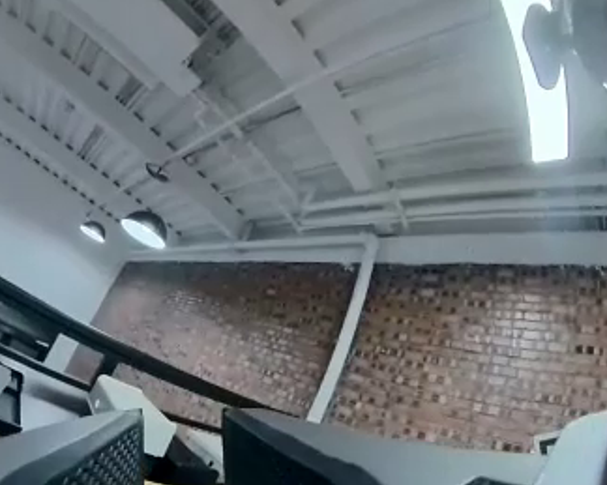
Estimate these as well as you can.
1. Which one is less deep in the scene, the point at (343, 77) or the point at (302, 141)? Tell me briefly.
It's the point at (343, 77).
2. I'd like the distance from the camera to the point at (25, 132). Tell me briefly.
It's about 2.58 metres away.
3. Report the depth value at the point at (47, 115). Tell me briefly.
Maybe 2.58 metres.
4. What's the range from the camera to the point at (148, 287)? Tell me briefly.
Its depth is about 4.30 metres.
